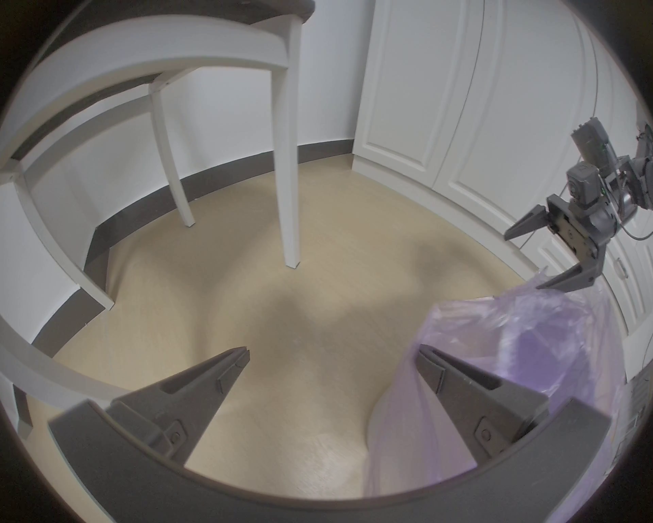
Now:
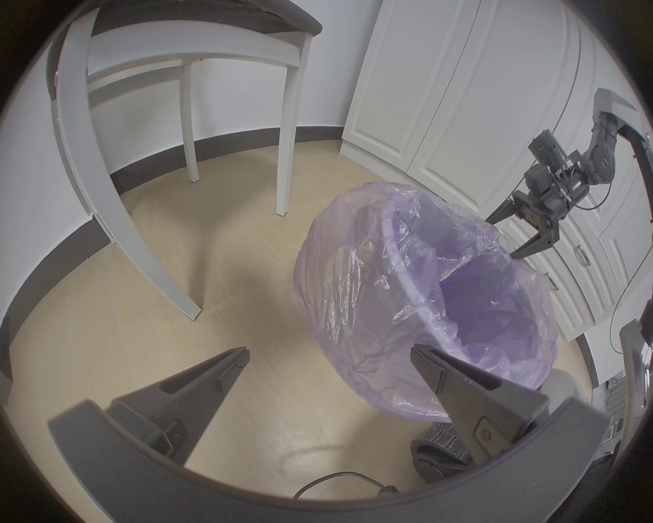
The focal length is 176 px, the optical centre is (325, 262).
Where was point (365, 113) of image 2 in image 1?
[377, 123]
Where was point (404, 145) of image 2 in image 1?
[427, 156]
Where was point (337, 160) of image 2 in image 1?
[351, 179]
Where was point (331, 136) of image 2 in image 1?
[340, 150]
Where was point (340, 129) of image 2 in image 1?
[349, 142]
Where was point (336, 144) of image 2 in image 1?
[346, 160]
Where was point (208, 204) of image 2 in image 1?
[204, 257]
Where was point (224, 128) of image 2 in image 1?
[219, 158]
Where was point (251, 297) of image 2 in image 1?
[265, 391]
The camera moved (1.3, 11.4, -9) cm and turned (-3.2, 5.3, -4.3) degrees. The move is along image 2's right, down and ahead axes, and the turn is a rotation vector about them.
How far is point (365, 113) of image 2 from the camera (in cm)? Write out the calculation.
Match in image 1: (377, 123)
Lens distortion: too large to triangulate
Depth ≈ 66.0 cm
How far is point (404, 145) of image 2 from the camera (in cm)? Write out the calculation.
Match in image 1: (427, 156)
Lens distortion: too large to triangulate
Depth ≈ 63.0 cm
